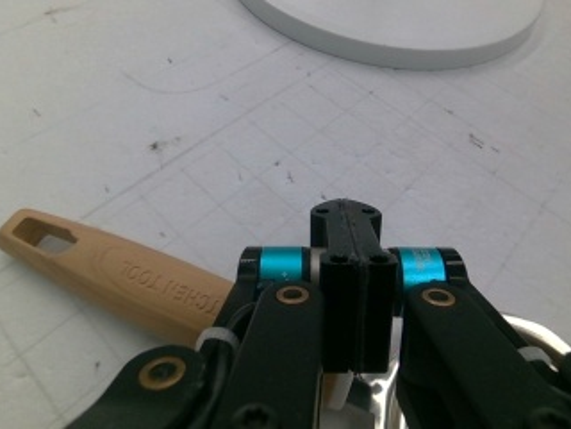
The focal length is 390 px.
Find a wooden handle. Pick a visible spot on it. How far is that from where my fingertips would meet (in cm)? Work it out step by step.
Where the fingertips would meet: at (338, 240), depth: about 11.4 cm
Wooden handle: at (165, 294), depth: about 11.4 cm
Forward = object depth - fingertip depth = 11.4 - 11.4 = 0.0 cm
Right of the fingertips: about -5.1 cm
Down from the fingertips: about 1.6 cm
Distance = sqrt(forward^2 + right^2 + down^2) = sqrt(0.0^2 + (-5.1)^2 + 1.6^2) = 5.3 cm
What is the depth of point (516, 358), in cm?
5.4
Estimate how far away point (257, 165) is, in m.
0.166
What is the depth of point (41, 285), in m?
0.129
